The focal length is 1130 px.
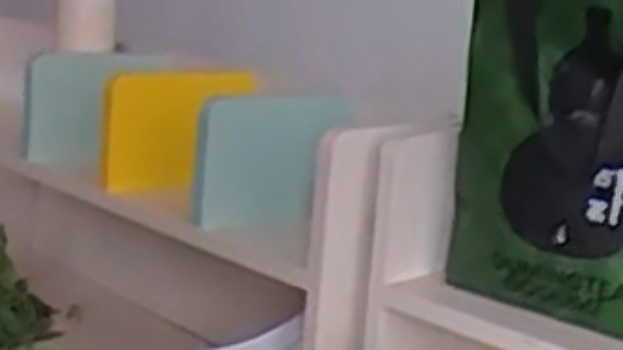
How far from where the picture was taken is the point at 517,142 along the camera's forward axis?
779mm

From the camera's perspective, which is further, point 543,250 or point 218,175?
point 218,175

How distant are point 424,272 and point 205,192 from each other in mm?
209

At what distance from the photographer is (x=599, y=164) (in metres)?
0.735

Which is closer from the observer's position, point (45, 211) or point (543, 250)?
point (543, 250)

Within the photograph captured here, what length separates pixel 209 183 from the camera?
94.9cm

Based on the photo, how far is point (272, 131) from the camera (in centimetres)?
96.3

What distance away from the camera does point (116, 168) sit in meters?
1.133

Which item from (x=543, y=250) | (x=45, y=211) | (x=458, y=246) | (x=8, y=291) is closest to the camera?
(x=543, y=250)

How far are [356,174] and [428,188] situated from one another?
0.058m

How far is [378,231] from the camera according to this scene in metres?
0.815

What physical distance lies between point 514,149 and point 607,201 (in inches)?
2.88

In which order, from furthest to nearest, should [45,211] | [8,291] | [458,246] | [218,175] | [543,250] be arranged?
[45,211] > [8,291] > [218,175] > [458,246] > [543,250]

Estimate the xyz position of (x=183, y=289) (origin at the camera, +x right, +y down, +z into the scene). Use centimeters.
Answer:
(-12.7, 11.3, 113.1)

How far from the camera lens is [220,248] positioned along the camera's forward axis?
3.144 ft

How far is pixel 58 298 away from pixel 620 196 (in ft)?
2.383

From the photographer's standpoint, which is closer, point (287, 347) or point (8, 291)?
point (287, 347)

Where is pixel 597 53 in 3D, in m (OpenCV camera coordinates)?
(0.190, -0.081, 0.746)

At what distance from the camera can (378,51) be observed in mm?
1432

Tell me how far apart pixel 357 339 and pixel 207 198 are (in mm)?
194

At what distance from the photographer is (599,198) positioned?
2.458 feet

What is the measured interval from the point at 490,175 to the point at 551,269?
0.268 feet

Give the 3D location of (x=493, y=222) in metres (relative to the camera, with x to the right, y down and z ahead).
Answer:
(0.128, 0.033, 0.797)
